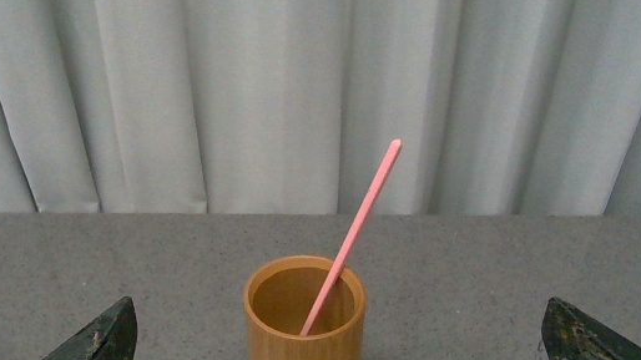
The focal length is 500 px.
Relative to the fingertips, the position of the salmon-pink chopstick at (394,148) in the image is higher.
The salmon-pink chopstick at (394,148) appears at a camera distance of 0.325 metres.
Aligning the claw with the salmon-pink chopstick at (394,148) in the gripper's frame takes 0.061 metres to the right and 0.065 metres down.
